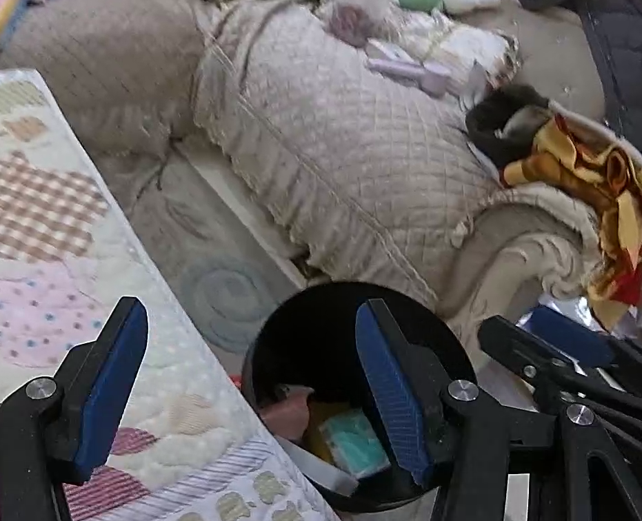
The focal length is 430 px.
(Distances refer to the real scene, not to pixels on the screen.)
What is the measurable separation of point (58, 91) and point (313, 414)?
90.6 cm

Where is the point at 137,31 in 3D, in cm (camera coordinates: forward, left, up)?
(87.4, 44.5, 56.8)

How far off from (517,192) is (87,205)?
0.58 meters

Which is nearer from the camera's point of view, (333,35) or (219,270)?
(219,270)

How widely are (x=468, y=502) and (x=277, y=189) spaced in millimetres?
966

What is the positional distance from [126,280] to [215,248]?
0.71 metres

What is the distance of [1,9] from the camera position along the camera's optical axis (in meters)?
0.61

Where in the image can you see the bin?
(278, 349)

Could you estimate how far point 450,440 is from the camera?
7.8 cm

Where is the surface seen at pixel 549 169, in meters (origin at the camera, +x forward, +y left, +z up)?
(0.631, -0.390, 0.136)

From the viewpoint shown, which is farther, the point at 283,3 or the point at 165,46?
the point at 283,3

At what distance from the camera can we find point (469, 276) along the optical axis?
731mm

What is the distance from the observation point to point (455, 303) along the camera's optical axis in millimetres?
769

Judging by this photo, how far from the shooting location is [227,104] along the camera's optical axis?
105.7cm

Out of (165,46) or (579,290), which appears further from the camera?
(165,46)

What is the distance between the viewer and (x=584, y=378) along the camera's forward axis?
0.15m

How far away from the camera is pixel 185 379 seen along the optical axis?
25.4 centimetres

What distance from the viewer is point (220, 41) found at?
101.6cm
